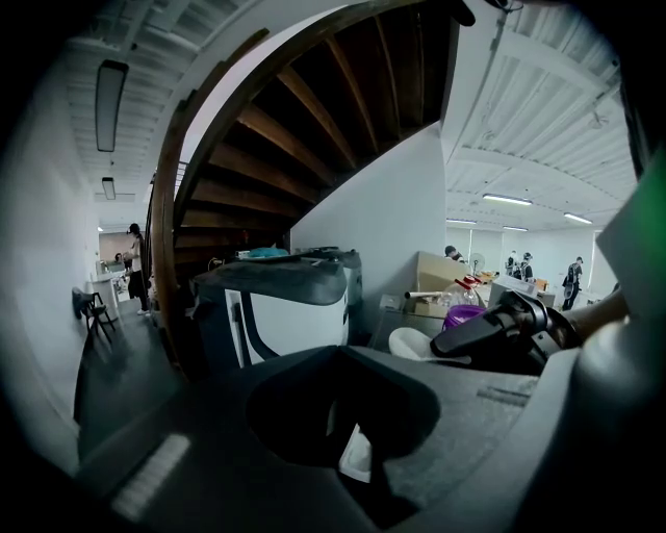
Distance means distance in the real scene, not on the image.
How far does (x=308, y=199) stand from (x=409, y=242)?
1089 millimetres

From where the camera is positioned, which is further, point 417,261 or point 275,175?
point 417,261

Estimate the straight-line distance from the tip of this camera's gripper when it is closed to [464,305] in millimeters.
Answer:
441

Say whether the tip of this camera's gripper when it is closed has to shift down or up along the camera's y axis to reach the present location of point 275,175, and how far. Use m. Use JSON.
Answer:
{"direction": "up", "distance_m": 0.755}

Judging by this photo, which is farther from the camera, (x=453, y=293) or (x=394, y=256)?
(x=394, y=256)

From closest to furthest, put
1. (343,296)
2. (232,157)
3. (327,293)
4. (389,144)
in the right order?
1. (327,293)
2. (343,296)
3. (232,157)
4. (389,144)

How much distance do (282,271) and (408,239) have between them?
132.9 centimetres

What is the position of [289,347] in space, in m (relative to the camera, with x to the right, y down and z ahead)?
(-0.144, 0.259, 0.471)

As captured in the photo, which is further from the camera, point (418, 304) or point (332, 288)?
point (418, 304)

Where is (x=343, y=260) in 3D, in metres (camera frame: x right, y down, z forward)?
(0.073, -0.053, 1.152)

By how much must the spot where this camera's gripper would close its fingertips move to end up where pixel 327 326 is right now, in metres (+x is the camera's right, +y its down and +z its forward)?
(-0.030, 0.142, 0.397)

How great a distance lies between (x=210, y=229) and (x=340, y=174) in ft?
4.534

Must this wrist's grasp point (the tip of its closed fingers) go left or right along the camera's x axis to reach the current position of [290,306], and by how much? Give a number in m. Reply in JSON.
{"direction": "left", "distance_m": 0.137}

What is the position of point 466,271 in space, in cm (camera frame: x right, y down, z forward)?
(122.1, 3.0, 119.7)

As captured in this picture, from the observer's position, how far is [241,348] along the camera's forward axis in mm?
480

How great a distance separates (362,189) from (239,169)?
44.46 inches

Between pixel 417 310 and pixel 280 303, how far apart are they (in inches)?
29.54

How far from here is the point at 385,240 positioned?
1.517m

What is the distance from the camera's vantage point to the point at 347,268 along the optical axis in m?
1.147

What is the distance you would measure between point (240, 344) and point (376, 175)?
1.691 meters

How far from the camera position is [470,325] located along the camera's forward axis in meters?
0.132

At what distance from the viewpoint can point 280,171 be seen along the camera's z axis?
1.085 metres

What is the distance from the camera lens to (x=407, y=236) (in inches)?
56.89

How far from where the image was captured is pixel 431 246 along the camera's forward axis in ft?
4.567

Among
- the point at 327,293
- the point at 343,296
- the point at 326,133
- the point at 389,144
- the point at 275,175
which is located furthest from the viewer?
the point at 389,144

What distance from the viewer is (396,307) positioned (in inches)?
45.69

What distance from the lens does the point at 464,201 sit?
10.193 feet
